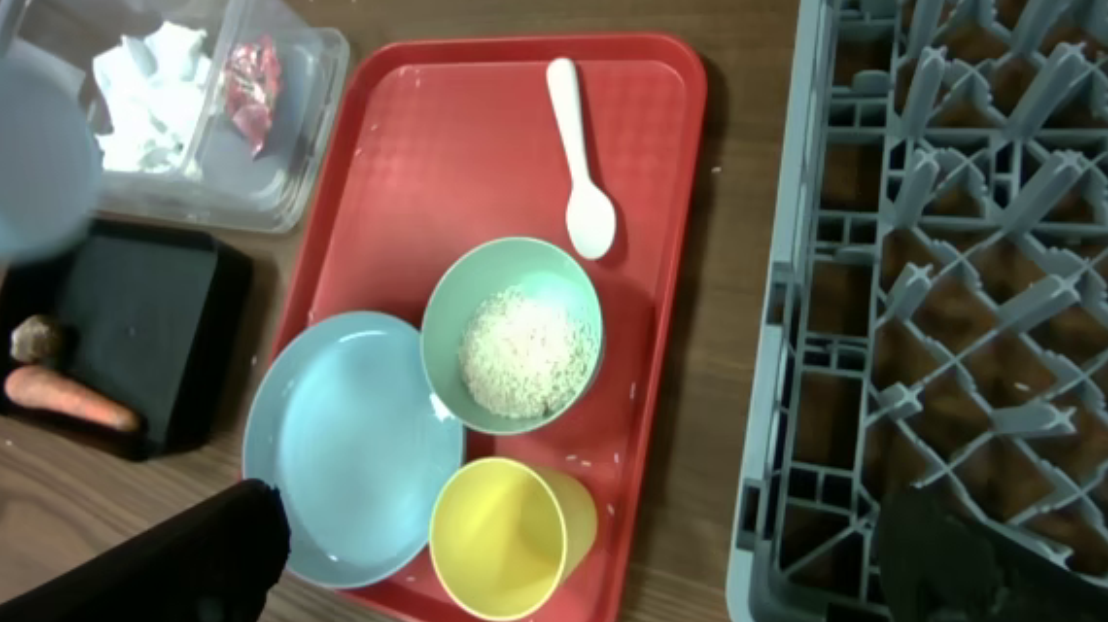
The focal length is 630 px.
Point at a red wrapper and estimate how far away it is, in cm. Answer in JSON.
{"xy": [253, 78], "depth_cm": 48.1}
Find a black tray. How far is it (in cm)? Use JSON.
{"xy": [129, 313], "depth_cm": 56.2}
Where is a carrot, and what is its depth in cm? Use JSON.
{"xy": [69, 397], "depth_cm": 52.2}
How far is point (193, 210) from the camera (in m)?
0.55
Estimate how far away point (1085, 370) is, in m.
0.30
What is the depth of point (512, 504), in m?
0.37
